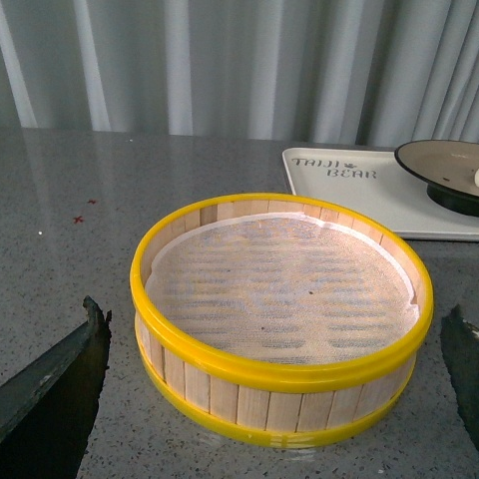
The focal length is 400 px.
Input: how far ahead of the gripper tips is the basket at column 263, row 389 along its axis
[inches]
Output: 2.7
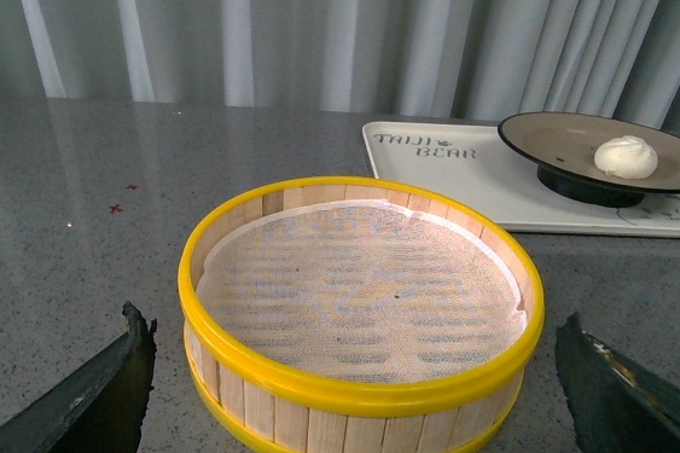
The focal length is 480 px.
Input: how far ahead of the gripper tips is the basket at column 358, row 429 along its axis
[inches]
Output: 2.7
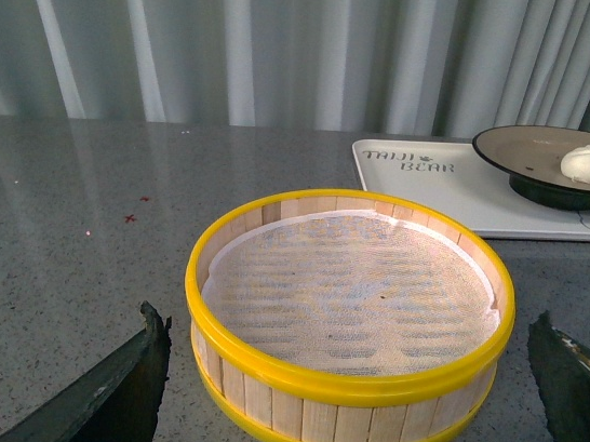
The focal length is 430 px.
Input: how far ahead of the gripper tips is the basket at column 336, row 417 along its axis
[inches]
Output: 2.6
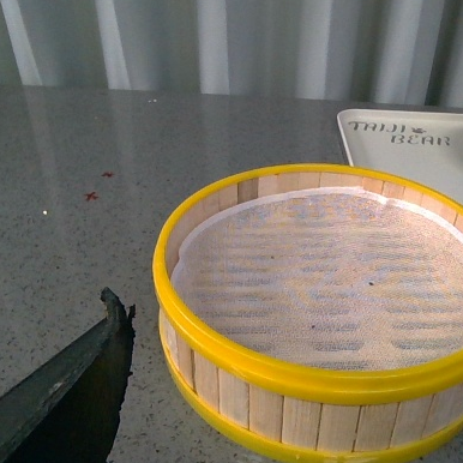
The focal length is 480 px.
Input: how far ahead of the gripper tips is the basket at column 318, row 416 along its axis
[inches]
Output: 2.7
